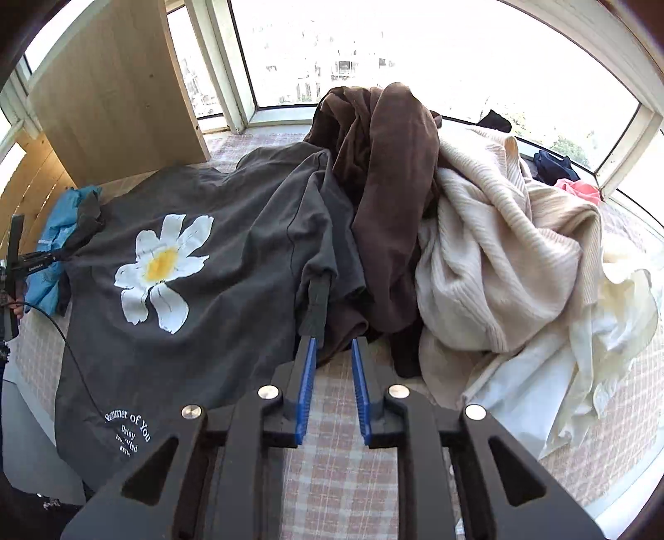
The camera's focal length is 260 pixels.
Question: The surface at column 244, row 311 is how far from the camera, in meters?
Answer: It's about 0.235 meters away.

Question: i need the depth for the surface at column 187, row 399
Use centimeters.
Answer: The surface at column 187, row 399 sits about 21.2 centimeters away.

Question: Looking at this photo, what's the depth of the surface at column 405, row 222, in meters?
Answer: I'd say 0.205 meters.

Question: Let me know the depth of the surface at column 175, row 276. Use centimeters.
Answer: 27.3 centimeters.

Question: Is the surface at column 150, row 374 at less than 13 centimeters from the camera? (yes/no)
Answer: no

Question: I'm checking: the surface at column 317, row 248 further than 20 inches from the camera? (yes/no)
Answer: no

